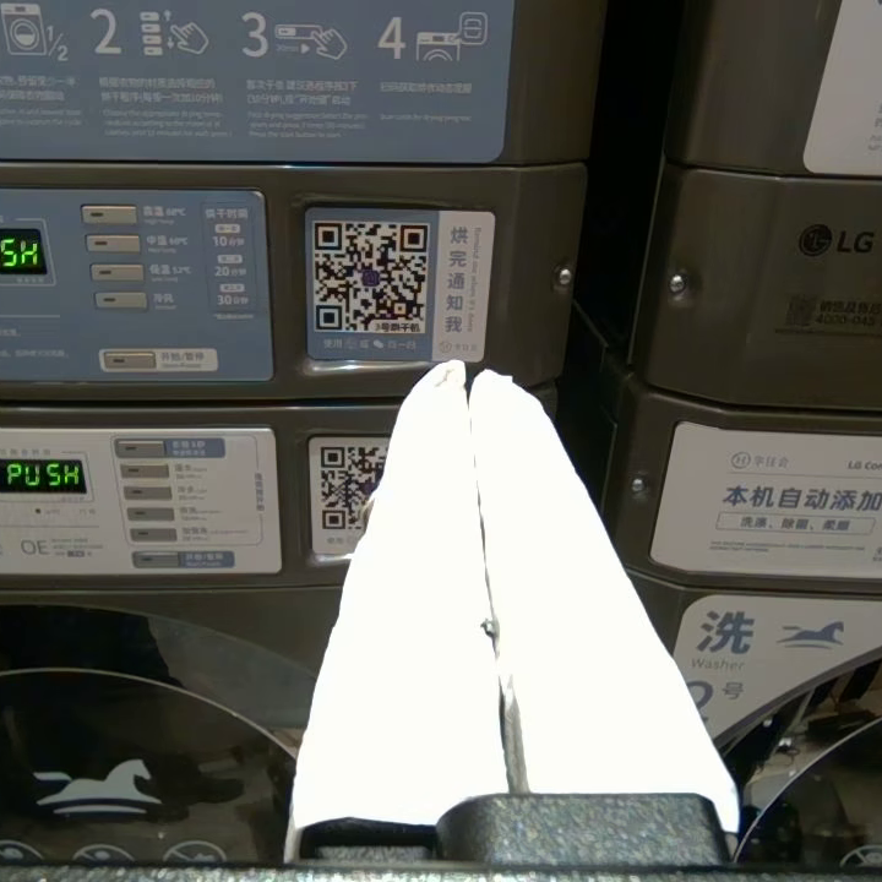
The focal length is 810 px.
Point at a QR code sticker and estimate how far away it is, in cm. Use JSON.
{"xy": [369, 252], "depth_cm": 43.2}
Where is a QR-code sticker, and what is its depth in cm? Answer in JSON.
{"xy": [347, 457], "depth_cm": 49.0}
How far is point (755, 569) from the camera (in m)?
0.532
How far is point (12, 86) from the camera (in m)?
0.379
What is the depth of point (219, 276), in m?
0.426
